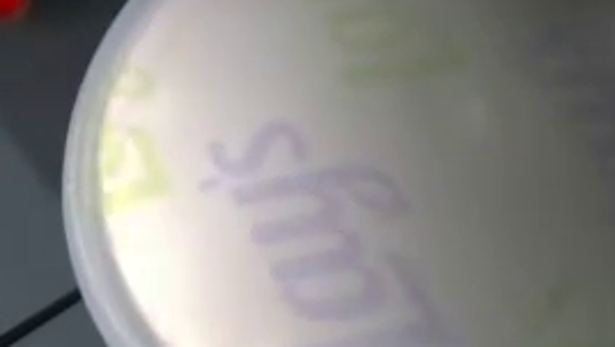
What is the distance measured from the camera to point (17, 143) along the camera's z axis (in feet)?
1.14

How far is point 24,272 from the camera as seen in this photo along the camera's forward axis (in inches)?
12.10

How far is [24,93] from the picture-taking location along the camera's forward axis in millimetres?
364

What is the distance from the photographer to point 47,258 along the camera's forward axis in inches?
12.25

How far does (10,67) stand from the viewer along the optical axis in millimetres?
374

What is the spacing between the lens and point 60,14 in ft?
1.30

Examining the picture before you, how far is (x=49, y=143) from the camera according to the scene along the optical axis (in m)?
0.35

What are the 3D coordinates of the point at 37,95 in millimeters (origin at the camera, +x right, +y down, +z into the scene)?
(-128, -36, 363)

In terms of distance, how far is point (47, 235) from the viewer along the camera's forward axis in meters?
0.32

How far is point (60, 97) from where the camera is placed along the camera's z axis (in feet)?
1.19
